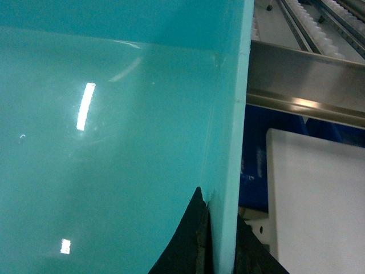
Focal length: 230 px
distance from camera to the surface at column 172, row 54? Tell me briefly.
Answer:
Maybe 195mm.
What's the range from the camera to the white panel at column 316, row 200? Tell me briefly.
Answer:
I'd say 364mm.
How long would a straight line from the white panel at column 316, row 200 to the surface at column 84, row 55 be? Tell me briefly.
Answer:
Close to 380mm.
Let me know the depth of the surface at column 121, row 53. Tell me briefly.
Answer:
Around 197mm.
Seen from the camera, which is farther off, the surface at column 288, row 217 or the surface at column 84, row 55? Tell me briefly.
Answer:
That's the surface at column 288, row 217.
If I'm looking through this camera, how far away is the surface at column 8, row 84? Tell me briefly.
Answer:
I'd estimate 193mm.
